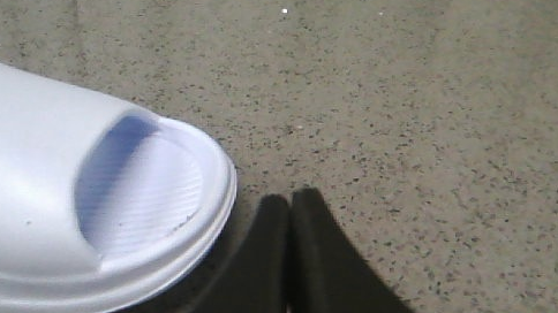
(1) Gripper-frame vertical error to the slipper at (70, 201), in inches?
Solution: 0.9 inches down
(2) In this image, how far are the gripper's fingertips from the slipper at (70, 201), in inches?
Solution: 3.5 inches
